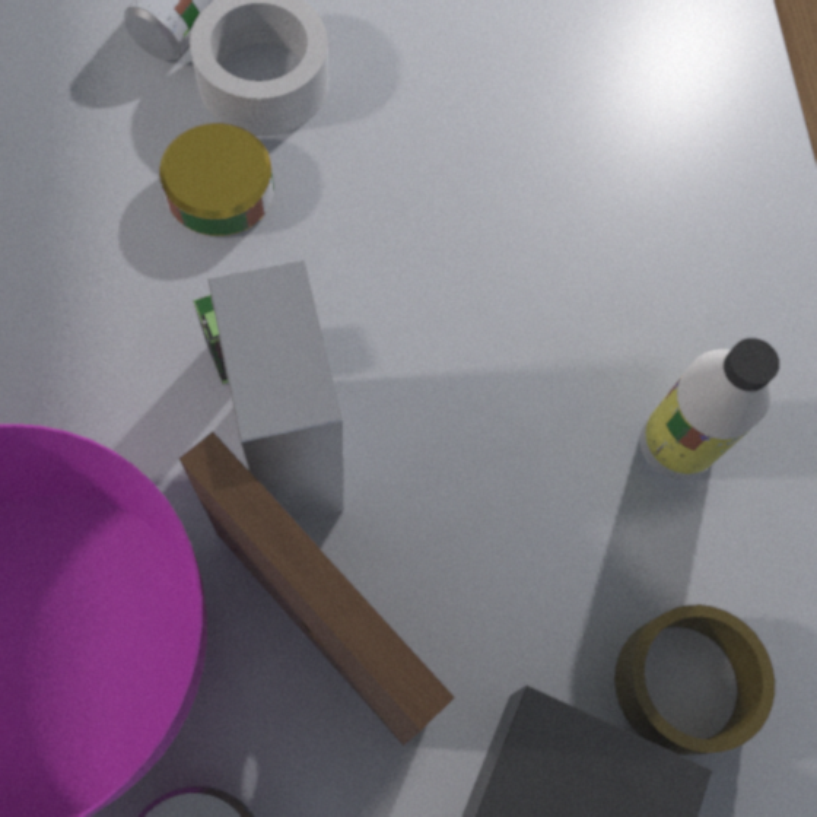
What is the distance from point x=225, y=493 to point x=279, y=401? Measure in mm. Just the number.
57
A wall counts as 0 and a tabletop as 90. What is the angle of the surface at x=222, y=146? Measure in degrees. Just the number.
90
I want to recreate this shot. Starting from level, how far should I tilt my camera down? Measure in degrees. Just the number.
69
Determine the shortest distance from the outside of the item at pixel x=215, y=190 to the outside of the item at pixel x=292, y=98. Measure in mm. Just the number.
15
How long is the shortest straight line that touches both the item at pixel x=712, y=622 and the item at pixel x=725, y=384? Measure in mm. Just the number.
99
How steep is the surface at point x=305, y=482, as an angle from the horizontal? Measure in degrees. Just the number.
90
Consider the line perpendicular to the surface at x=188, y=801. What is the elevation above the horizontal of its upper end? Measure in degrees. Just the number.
88
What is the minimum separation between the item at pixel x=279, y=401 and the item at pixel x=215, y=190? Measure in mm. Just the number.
132
